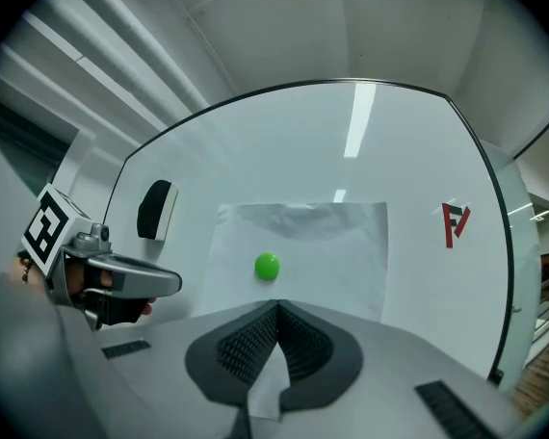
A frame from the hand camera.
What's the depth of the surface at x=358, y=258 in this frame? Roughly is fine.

14 centimetres

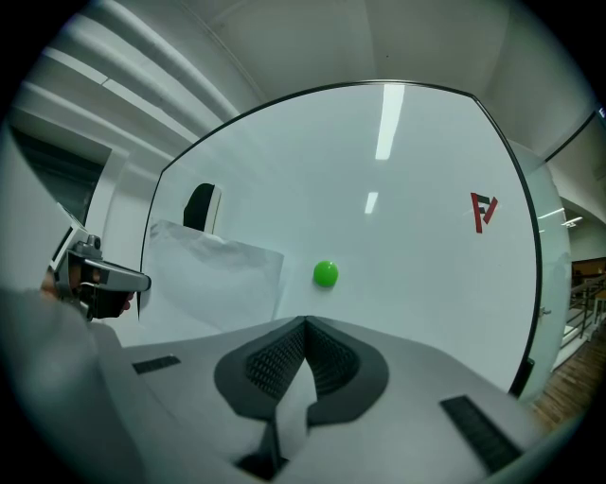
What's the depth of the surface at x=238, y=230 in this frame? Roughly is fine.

23 centimetres

